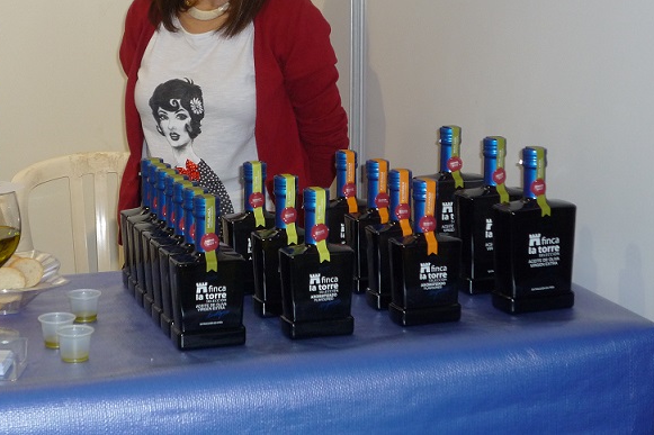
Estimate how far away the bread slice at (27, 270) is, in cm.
181.5
